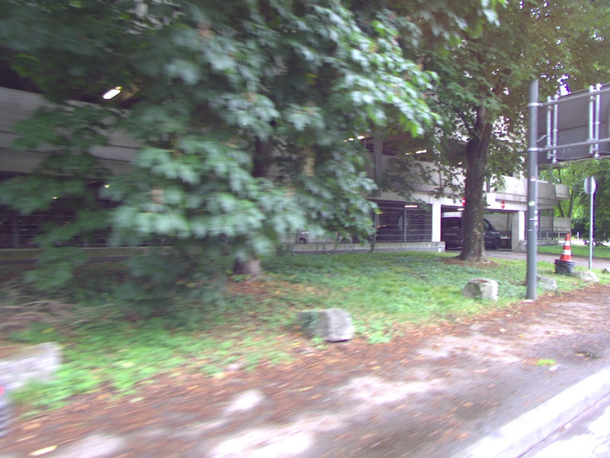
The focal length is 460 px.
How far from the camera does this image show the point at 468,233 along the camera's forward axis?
13.3m

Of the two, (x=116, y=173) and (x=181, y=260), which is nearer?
(x=116, y=173)

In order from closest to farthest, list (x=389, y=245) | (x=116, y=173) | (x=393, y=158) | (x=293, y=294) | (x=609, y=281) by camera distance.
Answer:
(x=116, y=173) < (x=293, y=294) < (x=609, y=281) < (x=393, y=158) < (x=389, y=245)

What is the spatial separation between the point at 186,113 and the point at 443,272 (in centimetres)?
794

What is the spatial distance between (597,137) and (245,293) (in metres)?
6.77

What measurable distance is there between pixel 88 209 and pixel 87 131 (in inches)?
41.5

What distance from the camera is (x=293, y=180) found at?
529cm

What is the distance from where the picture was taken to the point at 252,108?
4.40 m

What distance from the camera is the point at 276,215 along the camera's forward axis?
4.50 m

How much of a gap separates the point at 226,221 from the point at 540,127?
7.99 metres

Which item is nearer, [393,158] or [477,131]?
[477,131]

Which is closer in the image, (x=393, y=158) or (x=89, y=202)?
(x=89, y=202)

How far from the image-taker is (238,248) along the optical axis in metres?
4.48

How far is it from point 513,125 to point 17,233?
14133mm

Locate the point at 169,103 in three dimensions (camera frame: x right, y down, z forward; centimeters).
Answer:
(-127, -113, 431)

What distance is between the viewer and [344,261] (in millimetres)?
12488

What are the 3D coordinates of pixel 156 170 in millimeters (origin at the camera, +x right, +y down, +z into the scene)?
(-1299, -496, 4037)

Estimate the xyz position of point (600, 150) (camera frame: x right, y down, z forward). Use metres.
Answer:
(5.40, -1.38, 8.40)

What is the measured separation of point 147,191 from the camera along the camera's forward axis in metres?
4.12

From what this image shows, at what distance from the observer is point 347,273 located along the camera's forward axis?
9813mm

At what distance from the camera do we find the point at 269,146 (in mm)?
8056

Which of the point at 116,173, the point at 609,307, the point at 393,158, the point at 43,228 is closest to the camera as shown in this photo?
the point at 116,173

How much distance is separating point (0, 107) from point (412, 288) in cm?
876
